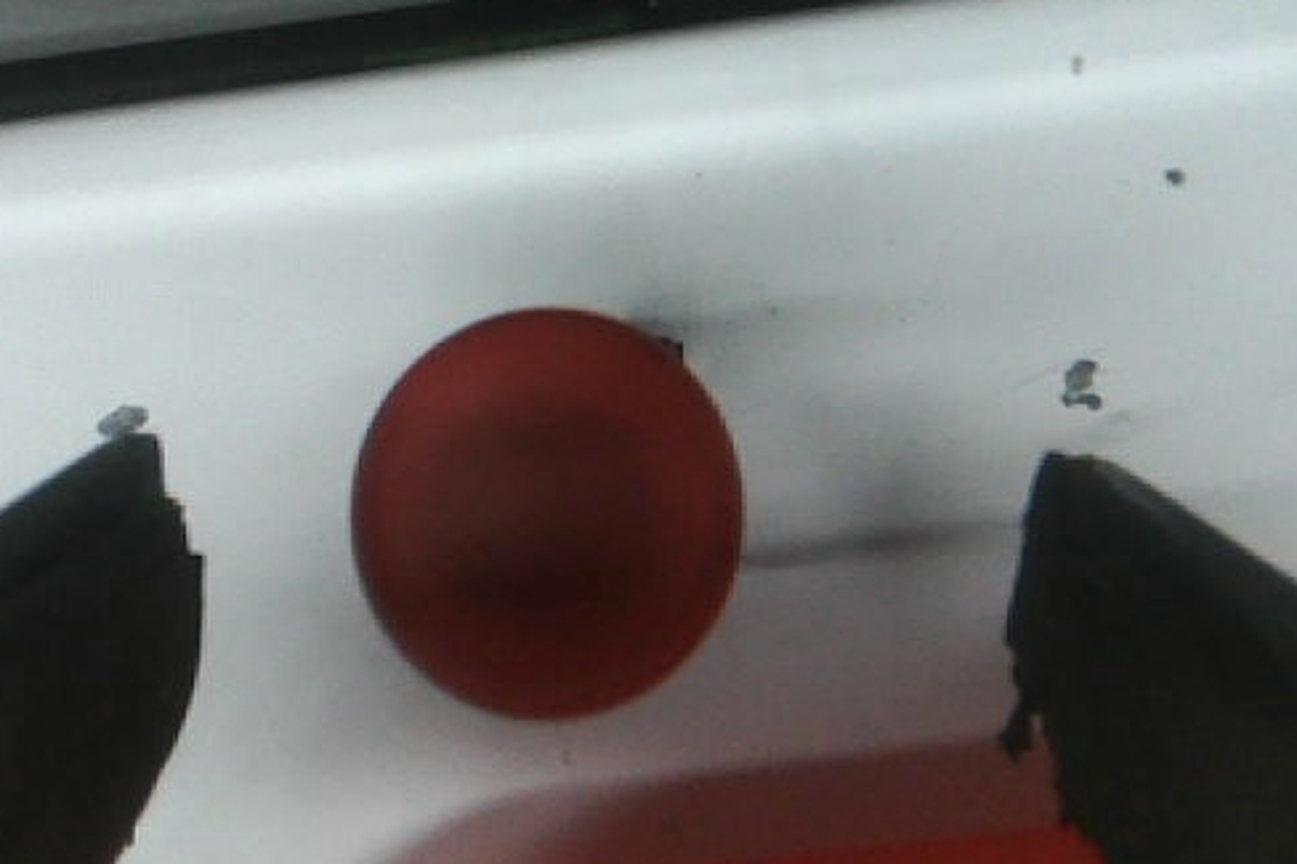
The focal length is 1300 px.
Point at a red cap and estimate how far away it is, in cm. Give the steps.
Pixel: (551, 509)
Opposite edges: (547, 309), (547, 719)
Size in the image = 719 − 309 = 410 px
True size ≈ 3.9 cm
Depth = focal length × true size / size in the image = 1300 × 3.9 / 410 = 12.4 cm
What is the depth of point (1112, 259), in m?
0.202
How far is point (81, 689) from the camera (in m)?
0.088
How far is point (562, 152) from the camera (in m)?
0.210
